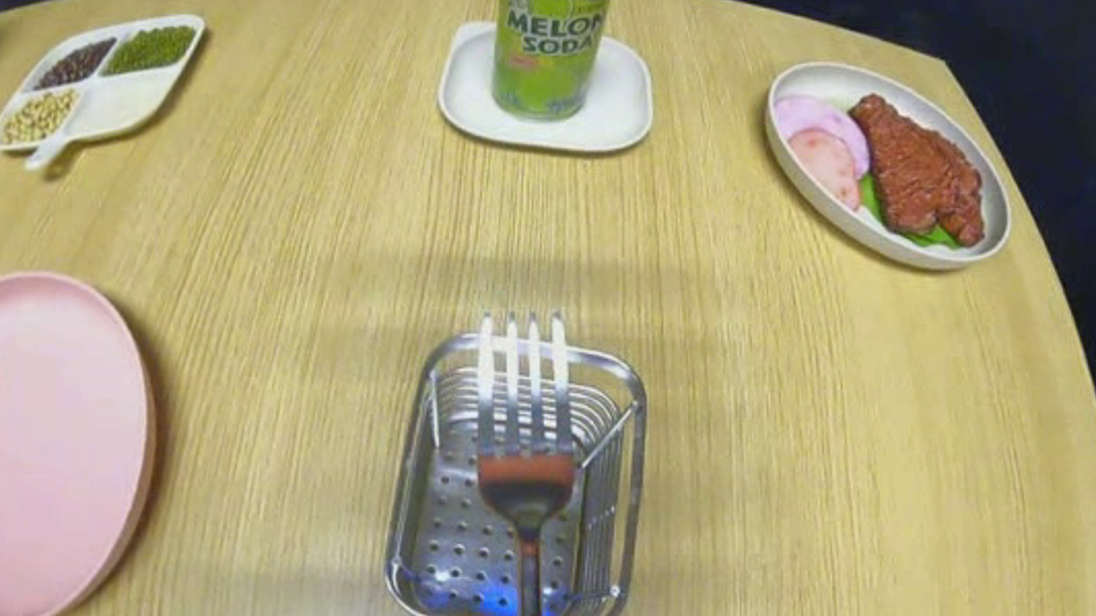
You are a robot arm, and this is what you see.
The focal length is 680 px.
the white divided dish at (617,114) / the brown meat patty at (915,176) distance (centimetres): 20.6
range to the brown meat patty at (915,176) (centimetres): 37.3
